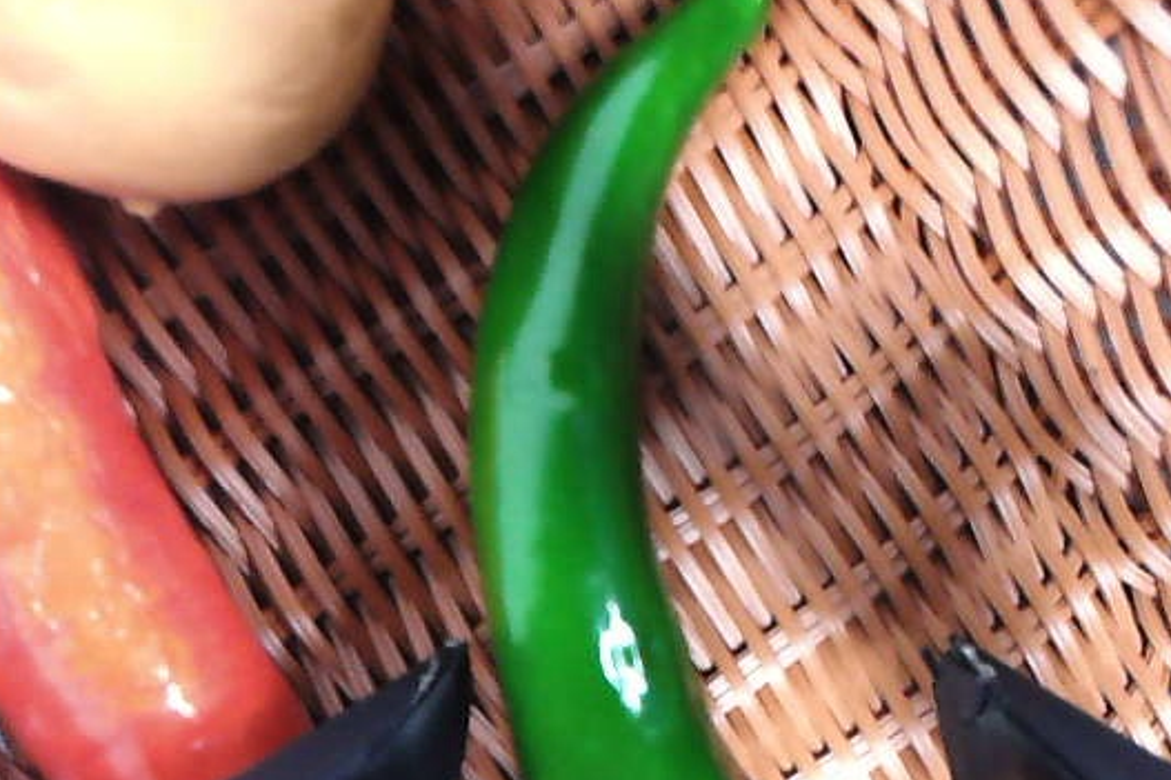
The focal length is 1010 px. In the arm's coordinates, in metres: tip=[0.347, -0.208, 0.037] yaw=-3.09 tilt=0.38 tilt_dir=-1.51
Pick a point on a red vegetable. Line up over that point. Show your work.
Red vegetable: at (92, 581)
Where the gripper would land: (707, 674)
Error right in the picture ≈ -0.070 m
Error up in the picture ≈ 0.015 m
Picture right, in the arm's axes = (cos(yaw), sin(yaw)) = (cos(-3.09), sin(-3.09)) = (-0.999, -0.052)
Picture up, in the arm's axes = (-sin(yaw), cos(yaw)) = (0.052, -0.999)
Move = error right × picture right + error up × picture up = -0.070 × (-0.999, -0.052) + 0.015 × (0.052, -0.999) = (0.071, -0.011) m
New position = tip + move = (0.347, -0.208) + (0.071, -0.011) = (0.418, -0.219) m
Length of the move = √(0.071² + (-0.011)²) = 0.072 m
Lined up before moving (within 0.02 m)? 0.072 ≥ 0.02, so no
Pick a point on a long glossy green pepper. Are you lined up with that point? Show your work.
Long glossy green pepper: at (576, 581)
Where the gripper would land: (707, 674)
Error right in the picture ≈ -0.015 m
Error up in the picture ≈ 0.014 m
Picture right, in the arm's axes = (cos(yaw), sin(yaw)) = (cos(-3.09), sin(-3.09)) = (-0.999, -0.052)
Picture up, in the arm's axes = (-sin(yaw), cos(yaw)) = (0.052, -0.999)
Move = error right × picture right + error up × picture up = -0.015 × (-0.999, -0.052) + 0.014 × (0.052, -0.999) = (0.016, -0.013) m
New position = tip + move = (0.347, -0.208) + (0.016, -0.013) = (0.363, -0.221) m
Length of the move = √(0.016² + (-0.013)²) = 0.021 m
Lined up (within 0.02 m)? 0.021 ≥ 0.02, so no
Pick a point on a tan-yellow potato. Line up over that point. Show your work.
Tan-yellow potato: at (183, 50)
Where the gripper would land: (707, 674)
Error right in the picture ≈ -0.051 m
Error up in the picture ≈ 0.068 m
Picture right, in the arm's axes = (cos(yaw), sin(yaw)) = (cos(-3.09), sin(-3.09)) = (-0.999, -0.052)
Picture up, in the arm's axes = (-sin(yaw), cos(yaw)) = (0.052, -0.999)
Move = error right × picture right + error up × picture up = -0.051 × (-0.999, -0.052) + 0.068 × (0.052, -0.999) = (0.054, -0.065) m
New position = tip + move = (0.347, -0.208) + (0.054, -0.065) = (0.401, -0.273) m
Length of the move = √(0.054² + (-0.065)²) = 0.085 m
Lined up before moving (within 0.02 m)? 0.085 ≥ 0.02, so no
